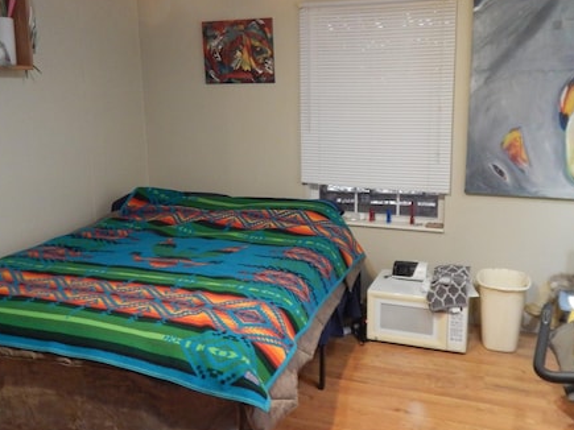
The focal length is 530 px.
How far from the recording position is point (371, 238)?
3.52 meters

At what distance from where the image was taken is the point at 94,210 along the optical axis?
3498 mm

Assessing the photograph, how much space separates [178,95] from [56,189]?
109cm

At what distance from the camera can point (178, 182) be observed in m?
3.95

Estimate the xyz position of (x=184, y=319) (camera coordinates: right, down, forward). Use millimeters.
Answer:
(-355, 363, 1863)

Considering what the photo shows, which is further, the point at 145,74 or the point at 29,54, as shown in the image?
the point at 145,74

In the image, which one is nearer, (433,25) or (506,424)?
(506,424)

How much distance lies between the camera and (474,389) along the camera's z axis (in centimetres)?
266

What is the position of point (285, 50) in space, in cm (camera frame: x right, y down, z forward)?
(-1, -109, 345)

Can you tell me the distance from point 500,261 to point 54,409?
2.56 metres

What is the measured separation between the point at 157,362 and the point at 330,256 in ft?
4.03

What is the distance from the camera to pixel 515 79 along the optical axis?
9.67 ft

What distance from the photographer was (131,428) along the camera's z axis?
1.78 metres

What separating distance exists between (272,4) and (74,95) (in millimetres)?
1376

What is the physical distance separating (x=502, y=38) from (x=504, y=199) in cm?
95

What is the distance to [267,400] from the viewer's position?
1.66 m

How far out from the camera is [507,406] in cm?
251

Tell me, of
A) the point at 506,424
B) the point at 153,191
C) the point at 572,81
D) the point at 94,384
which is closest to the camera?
the point at 94,384

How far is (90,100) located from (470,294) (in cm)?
263

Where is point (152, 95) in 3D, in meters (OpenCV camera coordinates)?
(-0.98, -0.87, 3.87)

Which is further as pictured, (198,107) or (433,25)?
(198,107)

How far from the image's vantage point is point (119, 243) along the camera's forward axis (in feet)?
9.48

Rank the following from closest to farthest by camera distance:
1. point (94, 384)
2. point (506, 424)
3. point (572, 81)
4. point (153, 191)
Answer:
point (94, 384) → point (506, 424) → point (572, 81) → point (153, 191)
